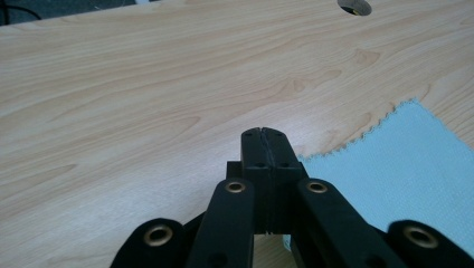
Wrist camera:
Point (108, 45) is 0 millimetres above the table.
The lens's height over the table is 174 millimetres.
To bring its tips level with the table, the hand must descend 75 millimetres.
